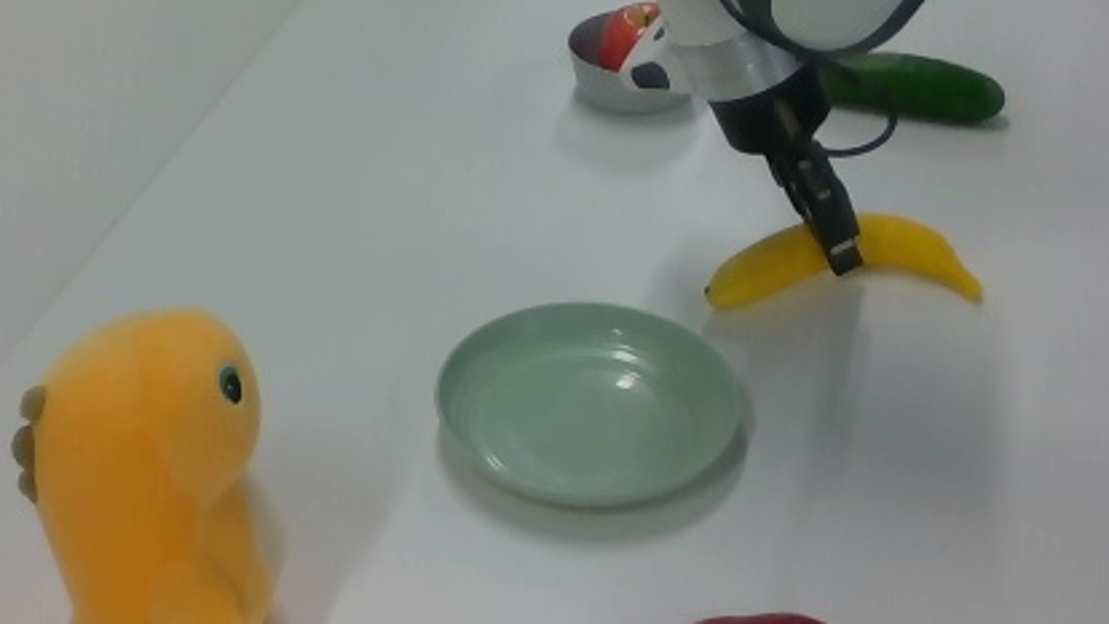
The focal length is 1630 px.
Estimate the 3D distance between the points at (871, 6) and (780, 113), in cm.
17.9
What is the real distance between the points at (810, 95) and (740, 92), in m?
0.053
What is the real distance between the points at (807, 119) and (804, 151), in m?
0.023
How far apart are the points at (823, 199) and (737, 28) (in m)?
0.137
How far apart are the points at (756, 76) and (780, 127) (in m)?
0.050
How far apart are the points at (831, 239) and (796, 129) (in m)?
0.084
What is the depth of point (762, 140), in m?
1.106
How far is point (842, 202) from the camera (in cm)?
110.0
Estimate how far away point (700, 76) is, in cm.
108.5
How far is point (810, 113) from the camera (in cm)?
109.7
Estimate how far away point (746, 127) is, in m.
1.104
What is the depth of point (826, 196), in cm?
109.5
